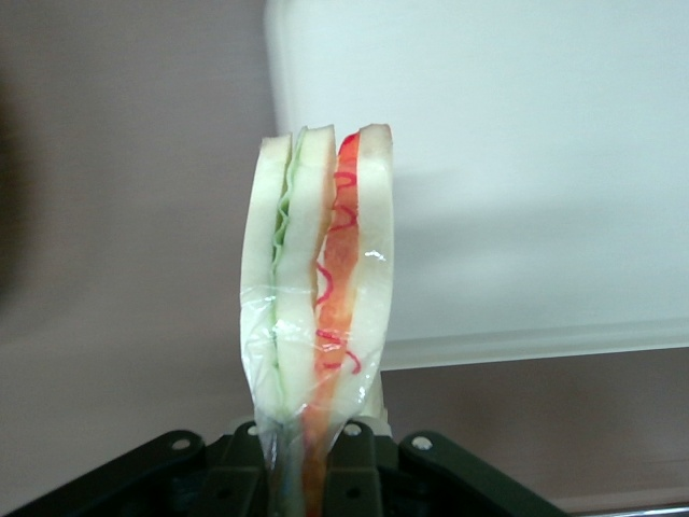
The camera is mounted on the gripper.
For the sandwich at [319, 291] and the surface at [28, 341], whose distance to the camera is larger? The surface at [28, 341]
Work out how far the surface at [58, 26] is from the camera's viewpoint. Approx. 256 millimeters
Next, the distance between the surface at [224, 184] and the sandwich at [319, 291]. Approx. 188 millimeters
Tell me how much more distant the surface at [540, 419] is than the surface at [226, 27]. Approx. 75 millimeters
How far is the surface at [224, 184] from me, looking through this camera? Approx. 282 millimeters
camera to the surface at [212, 242] distance pls Approx. 293 millimeters
